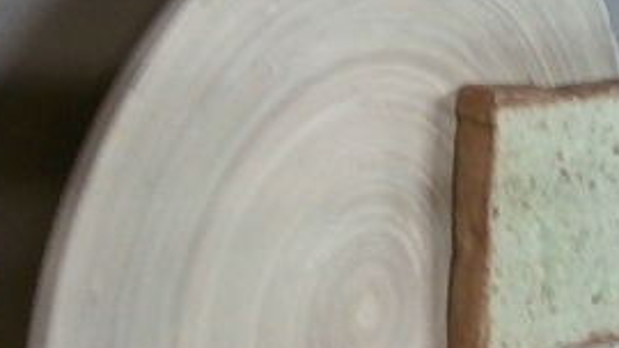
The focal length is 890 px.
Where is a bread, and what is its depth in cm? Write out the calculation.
Pixel: (594, 191)
Opposite edges: (592, 83), (592, 344)
Size in pixels = 344 − 83 = 261 px
Physical size ≈ 10.9 cm
Distance = focal length × physical size / size in pixels = 890 × 10.9 / 261 = 37.2 cm
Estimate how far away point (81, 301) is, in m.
0.21
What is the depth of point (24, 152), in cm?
23.9
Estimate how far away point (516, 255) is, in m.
0.34
